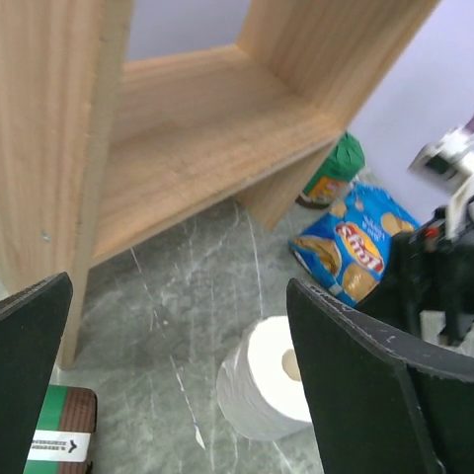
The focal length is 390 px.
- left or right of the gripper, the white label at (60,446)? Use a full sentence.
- Aligning the TCP with the white label at (60,446) requires a shift to the left.
